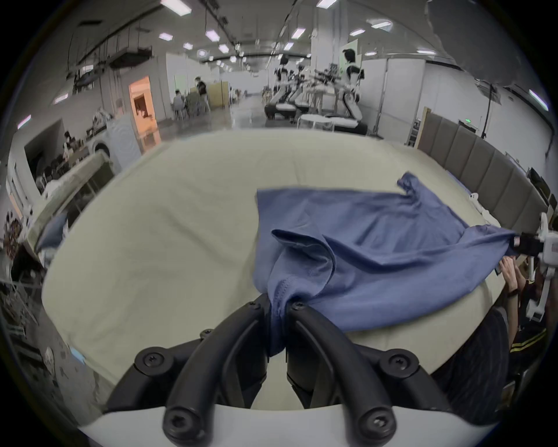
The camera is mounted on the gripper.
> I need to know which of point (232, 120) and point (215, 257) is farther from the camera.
point (232, 120)
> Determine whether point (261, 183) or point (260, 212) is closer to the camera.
point (260, 212)
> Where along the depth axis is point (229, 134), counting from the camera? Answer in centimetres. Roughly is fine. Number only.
84
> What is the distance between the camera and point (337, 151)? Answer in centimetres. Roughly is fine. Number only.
64
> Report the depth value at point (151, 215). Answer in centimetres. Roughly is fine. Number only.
34
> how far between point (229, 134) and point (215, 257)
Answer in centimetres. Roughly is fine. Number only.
84
